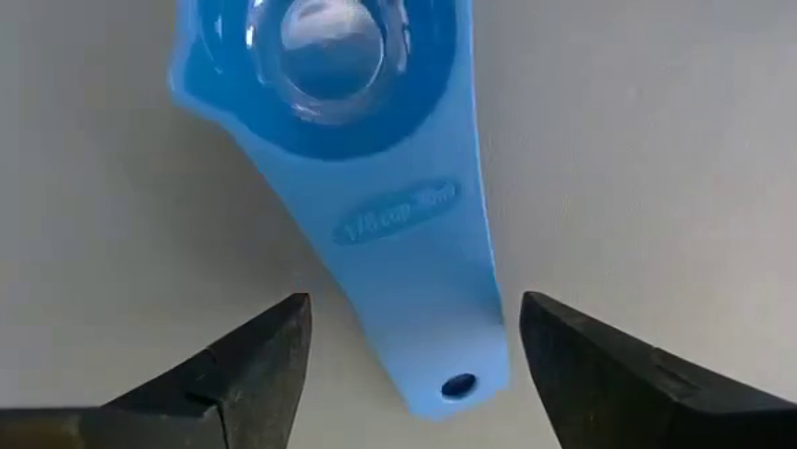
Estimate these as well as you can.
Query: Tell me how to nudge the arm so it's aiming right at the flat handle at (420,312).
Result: The offset is 0.1 inches left and 0.2 inches up.
